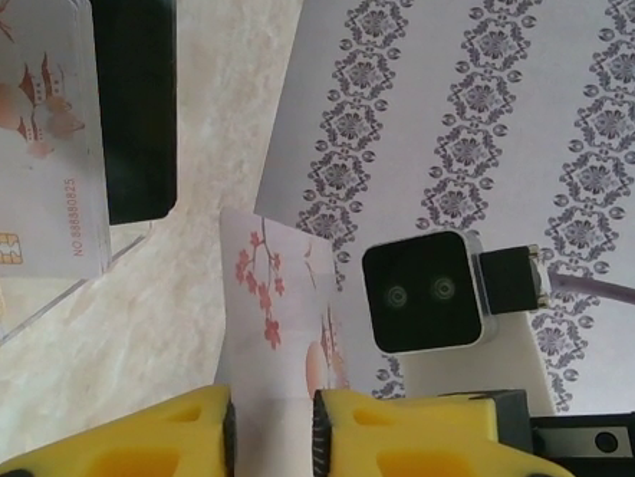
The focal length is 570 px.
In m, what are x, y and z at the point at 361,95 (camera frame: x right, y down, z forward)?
(0.050, -0.164, 0.645)

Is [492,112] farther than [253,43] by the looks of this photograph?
Yes

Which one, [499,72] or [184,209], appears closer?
[184,209]

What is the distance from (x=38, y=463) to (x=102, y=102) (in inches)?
4.66

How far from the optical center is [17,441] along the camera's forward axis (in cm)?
27.3

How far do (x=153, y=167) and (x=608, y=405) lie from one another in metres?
0.606

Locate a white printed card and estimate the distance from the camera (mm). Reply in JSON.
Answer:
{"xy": [26, 145], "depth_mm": 142}

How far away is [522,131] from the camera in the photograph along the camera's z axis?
24.53 inches

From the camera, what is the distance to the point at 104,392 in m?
0.356

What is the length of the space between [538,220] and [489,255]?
0.456m

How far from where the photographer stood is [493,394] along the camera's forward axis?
15.0 centimetres

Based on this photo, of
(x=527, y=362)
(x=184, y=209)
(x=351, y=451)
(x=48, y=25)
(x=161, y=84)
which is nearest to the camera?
(x=351, y=451)

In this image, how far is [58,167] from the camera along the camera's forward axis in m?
0.147

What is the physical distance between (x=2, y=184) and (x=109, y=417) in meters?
0.272

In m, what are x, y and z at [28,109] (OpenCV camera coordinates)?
(-0.073, -0.033, 0.136)

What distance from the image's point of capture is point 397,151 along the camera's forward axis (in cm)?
64.4

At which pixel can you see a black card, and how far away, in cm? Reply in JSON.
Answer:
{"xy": [138, 73], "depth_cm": 16.1}

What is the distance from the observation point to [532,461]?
0.069 meters

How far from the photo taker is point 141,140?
0.173 m
